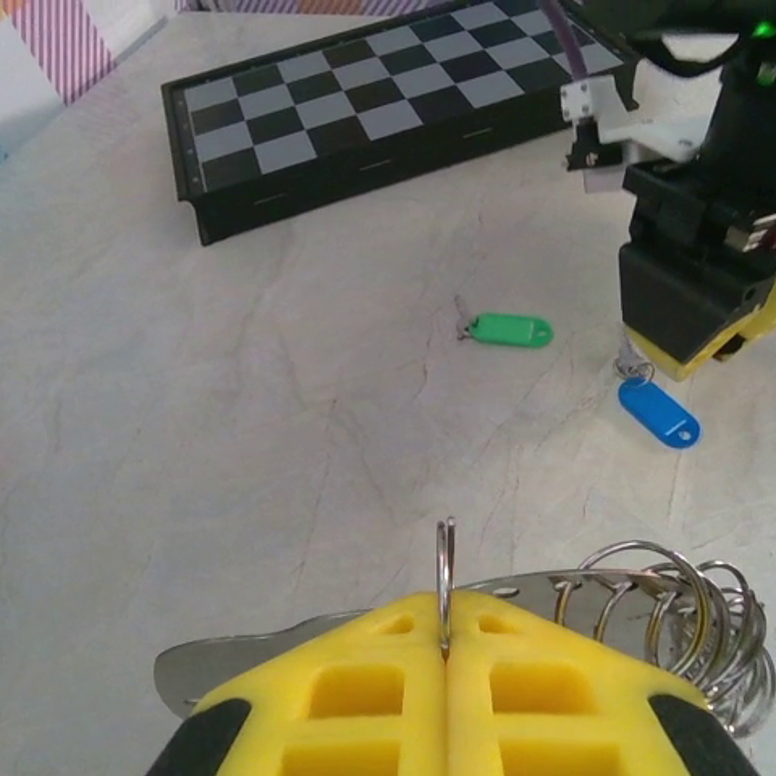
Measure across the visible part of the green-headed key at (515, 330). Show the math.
Real span ≈ 5.8 cm
Opposite edges: (459, 316), (550, 340)
Span in pixels = √((550 − 459)² + (340 − 316)²) = 94 px
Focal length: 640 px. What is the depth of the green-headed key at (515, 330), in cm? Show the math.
Distance = focal length × real span / span in pixels = 640 × 5.8 / 94 = 39.5 cm
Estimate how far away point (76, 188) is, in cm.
53.2
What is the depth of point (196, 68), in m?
0.642
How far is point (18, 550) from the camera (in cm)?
32.6
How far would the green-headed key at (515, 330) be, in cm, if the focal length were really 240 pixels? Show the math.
Distance = focal length × real span / span in pixels = 240 × 5.8 / 94 = 14.8 cm
